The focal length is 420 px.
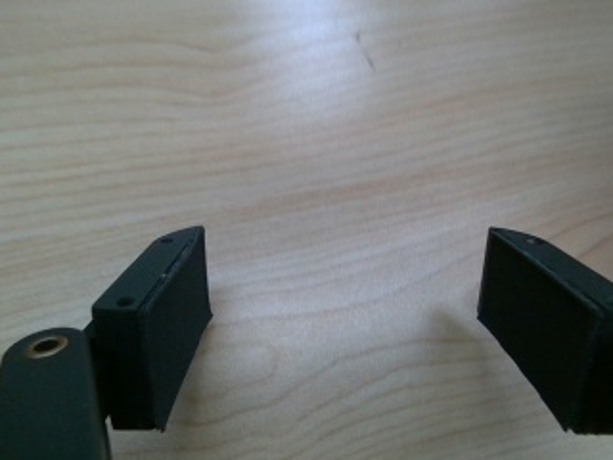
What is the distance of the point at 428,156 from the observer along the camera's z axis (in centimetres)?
15.4

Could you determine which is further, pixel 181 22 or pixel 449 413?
pixel 181 22

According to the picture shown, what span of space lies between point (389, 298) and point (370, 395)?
30 millimetres

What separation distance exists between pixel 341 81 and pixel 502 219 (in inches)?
3.25

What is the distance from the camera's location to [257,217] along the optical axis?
141 mm

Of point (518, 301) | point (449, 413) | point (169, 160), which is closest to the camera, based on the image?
point (518, 301)

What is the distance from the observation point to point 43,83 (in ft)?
0.546

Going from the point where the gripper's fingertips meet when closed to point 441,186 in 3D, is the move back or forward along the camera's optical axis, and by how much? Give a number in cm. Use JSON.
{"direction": "forward", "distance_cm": 3.6}

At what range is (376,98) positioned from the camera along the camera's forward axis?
0.166 metres

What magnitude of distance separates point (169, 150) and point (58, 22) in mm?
93

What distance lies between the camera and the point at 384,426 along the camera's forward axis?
11.4 cm

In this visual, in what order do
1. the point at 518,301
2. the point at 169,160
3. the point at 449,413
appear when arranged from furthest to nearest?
the point at 169,160 → the point at 449,413 → the point at 518,301

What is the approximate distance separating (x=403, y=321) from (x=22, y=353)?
98 millimetres

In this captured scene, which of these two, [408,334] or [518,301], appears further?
[408,334]

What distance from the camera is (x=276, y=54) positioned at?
176mm

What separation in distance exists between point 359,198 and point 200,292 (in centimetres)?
7.2

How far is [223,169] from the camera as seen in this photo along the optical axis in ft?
0.490

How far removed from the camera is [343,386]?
118 millimetres

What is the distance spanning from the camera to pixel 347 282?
0.433ft

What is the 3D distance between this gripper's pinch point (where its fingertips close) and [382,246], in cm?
2.9

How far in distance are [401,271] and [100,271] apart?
96mm

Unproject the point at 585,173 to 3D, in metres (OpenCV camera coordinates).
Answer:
(0.103, -0.021, 0.152)

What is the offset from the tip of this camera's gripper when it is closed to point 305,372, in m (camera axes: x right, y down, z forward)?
(-0.011, 0.035, 0.007)

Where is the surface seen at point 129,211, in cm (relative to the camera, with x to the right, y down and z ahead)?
(-6.0, -0.6, 14.1)

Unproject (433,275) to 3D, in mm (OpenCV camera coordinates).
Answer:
(41, 15, 134)

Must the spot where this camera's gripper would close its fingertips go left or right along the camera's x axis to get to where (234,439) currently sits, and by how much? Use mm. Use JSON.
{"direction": "left", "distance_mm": 30}

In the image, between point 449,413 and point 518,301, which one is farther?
point 449,413
